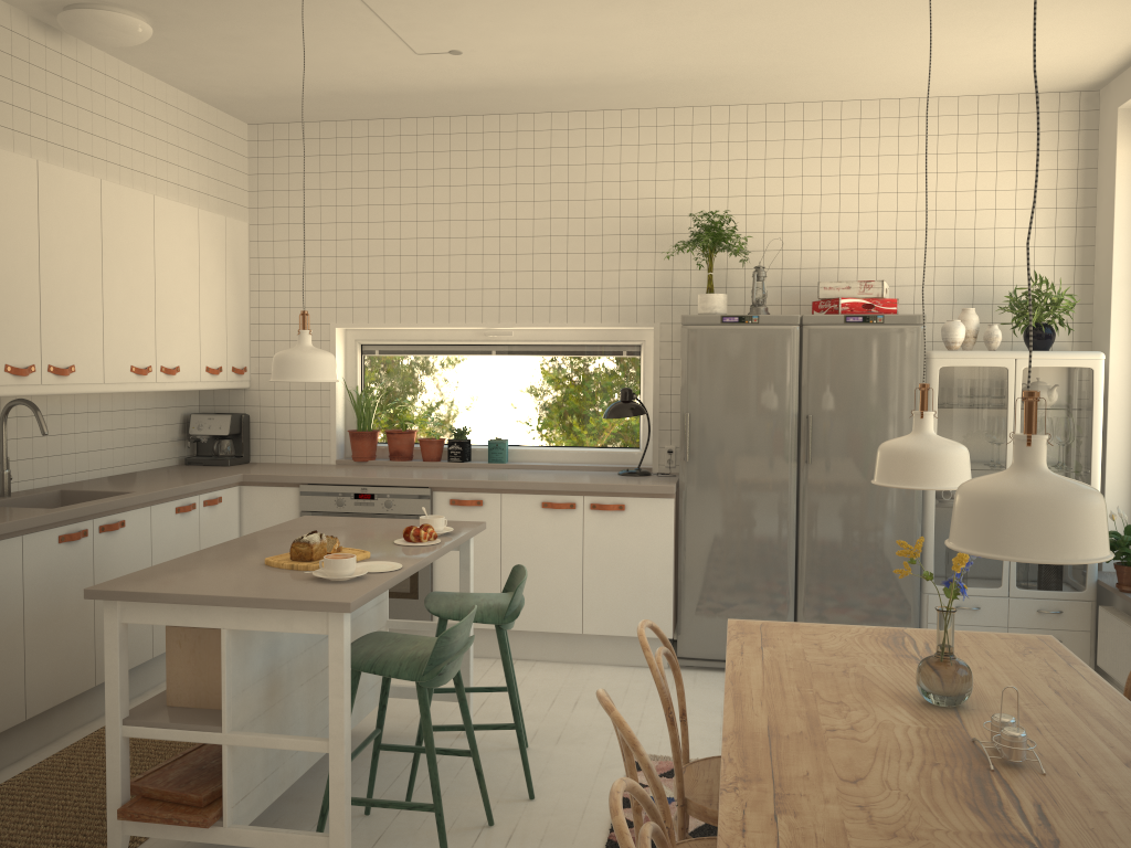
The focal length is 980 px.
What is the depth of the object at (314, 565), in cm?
317.2
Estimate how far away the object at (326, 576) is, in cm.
291.1
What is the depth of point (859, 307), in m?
4.828
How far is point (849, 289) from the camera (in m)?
4.828
